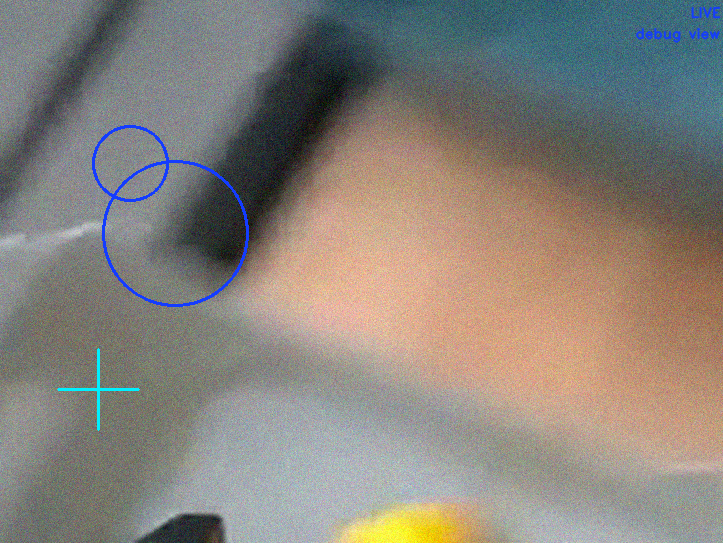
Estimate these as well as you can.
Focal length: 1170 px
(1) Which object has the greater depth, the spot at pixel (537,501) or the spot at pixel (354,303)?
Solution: the spot at pixel (354,303)
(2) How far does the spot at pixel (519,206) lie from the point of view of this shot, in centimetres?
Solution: roughly 32.5 centimetres
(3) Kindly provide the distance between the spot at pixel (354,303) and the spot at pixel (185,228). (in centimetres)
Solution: roughly 5.8 centimetres
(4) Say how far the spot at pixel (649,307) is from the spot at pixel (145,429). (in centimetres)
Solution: roughly 14.0 centimetres
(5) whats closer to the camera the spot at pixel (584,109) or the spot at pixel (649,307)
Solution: the spot at pixel (584,109)
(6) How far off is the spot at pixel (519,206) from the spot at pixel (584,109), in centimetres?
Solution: roughly 8.6 centimetres
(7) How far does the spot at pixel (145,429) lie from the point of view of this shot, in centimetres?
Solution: roughly 32.4 centimetres
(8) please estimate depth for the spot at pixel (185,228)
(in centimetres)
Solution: roughly 35.1 centimetres
